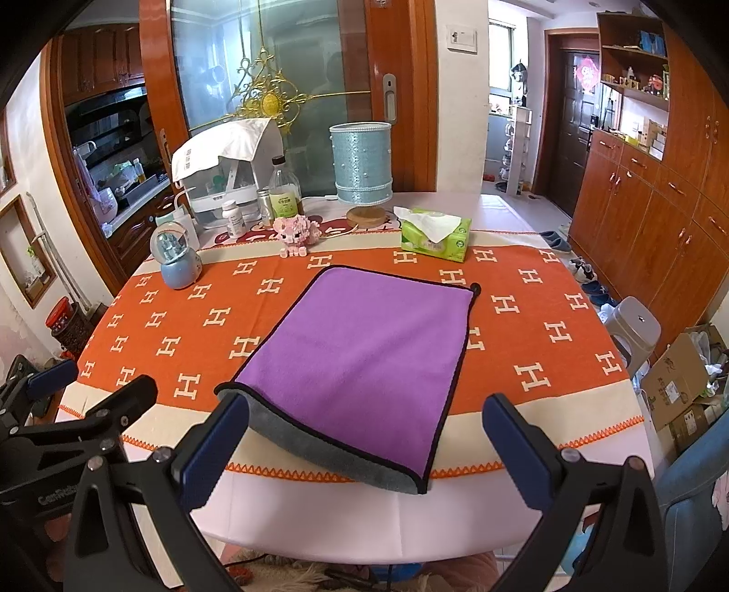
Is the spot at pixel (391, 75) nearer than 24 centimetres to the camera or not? No.
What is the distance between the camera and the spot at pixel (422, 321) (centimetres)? Depth: 42.6 centimetres.
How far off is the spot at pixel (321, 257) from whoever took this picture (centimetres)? Estimated at 58.1 centimetres.
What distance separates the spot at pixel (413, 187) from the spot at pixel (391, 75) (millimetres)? Around 376 millimetres.
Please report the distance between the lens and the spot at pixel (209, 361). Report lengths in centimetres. The camera is 40.1 centimetres from the spot at pixel (209, 361).
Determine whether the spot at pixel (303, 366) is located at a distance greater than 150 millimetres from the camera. Yes.
